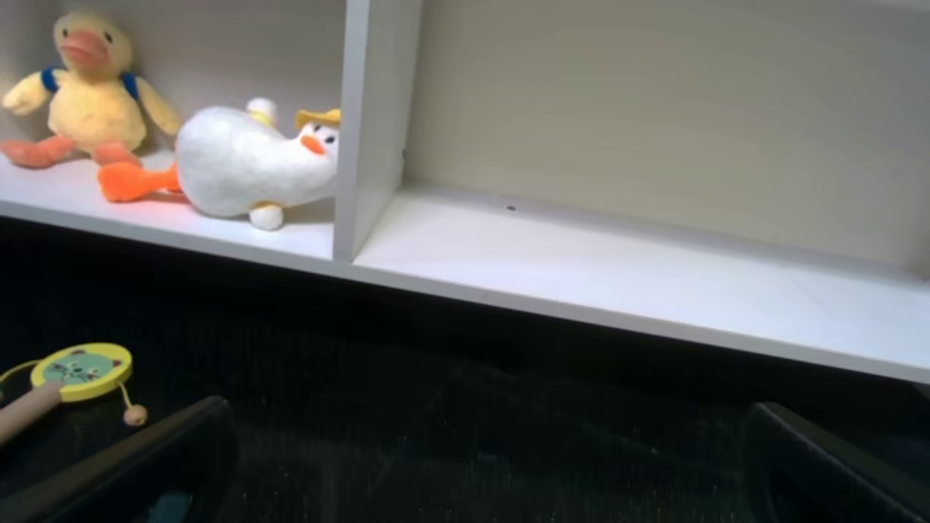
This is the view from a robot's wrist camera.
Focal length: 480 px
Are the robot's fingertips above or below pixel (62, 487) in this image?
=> The robot's fingertips appear above pixel (62, 487) in the image.
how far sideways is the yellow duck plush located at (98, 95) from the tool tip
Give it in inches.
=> About 11.7 inches left.
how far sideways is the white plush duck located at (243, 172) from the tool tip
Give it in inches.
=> About 5.9 inches left.
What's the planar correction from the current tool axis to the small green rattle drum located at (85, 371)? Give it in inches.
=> Aligning the claw with the small green rattle drum located at (85, 371) in the gripper's own frame takes 9.3 inches left and 4.8 inches down.
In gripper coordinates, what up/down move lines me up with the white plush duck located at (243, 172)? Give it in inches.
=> For the arm to point straight at the white plush duck located at (243, 172), its up/down shift in the gripper's own frame is 0.8 inches down.
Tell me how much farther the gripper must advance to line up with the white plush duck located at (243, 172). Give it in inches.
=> The white plush duck located at (243, 172) is 9.0 inches ahead.
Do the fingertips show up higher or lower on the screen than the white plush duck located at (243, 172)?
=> In the 2D image, the fingertips appear lower than the white plush duck located at (243, 172).
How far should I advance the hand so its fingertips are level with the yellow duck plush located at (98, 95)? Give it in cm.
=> Estimated 31.9 centimetres.
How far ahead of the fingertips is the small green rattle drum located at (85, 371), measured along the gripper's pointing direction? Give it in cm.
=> Around 14.9 centimetres forward.
